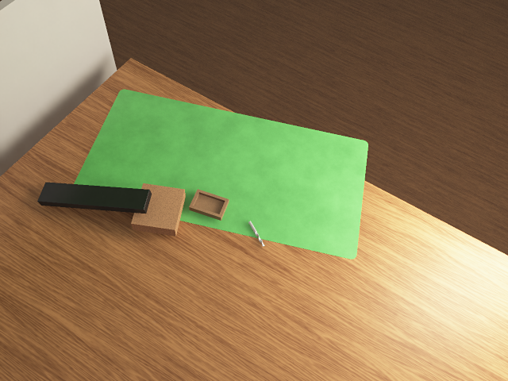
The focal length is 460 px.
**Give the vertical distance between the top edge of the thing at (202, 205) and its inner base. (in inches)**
0.3

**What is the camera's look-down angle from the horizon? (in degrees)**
59

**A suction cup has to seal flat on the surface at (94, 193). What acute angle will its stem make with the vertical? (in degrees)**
9

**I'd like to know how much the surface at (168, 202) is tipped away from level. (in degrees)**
0

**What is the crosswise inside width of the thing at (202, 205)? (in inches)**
1.4

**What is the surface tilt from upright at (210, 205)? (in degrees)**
89

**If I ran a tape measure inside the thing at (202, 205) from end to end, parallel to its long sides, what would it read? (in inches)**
2.4

